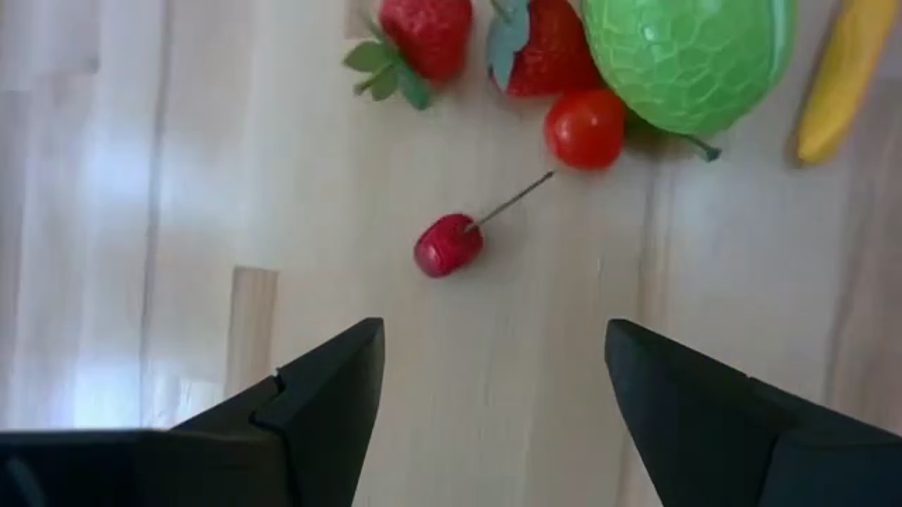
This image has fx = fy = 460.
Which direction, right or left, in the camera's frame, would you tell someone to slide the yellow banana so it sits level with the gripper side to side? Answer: Left.
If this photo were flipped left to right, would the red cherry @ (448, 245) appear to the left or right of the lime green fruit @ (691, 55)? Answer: Right.
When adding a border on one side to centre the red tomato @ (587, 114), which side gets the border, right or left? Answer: Right.
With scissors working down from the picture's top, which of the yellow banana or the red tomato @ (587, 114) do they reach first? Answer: The yellow banana.
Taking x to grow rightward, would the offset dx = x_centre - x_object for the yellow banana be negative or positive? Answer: Negative.
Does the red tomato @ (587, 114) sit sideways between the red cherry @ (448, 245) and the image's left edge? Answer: No.
